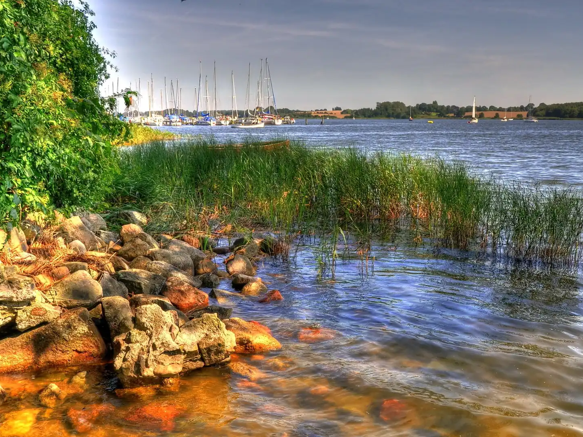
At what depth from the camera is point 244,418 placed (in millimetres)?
4230

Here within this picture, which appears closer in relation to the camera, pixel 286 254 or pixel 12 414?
pixel 12 414

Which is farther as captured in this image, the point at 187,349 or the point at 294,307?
the point at 294,307

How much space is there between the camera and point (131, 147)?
18.7 meters

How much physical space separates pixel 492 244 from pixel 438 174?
8.04ft

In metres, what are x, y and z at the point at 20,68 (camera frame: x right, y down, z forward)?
(-2.71, -1.50, 5.33)

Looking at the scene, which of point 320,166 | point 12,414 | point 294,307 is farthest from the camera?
point 320,166

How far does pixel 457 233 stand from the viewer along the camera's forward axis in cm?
980

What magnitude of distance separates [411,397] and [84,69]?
755cm

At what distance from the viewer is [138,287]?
21.5 feet

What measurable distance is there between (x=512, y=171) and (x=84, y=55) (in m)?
20.2

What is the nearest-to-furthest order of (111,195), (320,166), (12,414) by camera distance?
(12,414) < (111,195) < (320,166)

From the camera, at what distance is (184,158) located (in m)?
13.9

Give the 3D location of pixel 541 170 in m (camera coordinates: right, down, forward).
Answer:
(12.01, -2.33, 25.24)

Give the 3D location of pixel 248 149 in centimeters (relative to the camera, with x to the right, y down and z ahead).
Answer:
(-127, -202, 1556)

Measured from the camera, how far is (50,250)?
665 cm

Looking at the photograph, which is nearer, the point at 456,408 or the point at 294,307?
the point at 456,408

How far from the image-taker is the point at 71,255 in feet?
22.2

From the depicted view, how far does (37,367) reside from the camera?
16.3ft

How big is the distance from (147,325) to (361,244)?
589cm

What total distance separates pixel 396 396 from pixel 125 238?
17.4ft

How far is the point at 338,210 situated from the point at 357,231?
1017 millimetres

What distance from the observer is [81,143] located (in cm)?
667
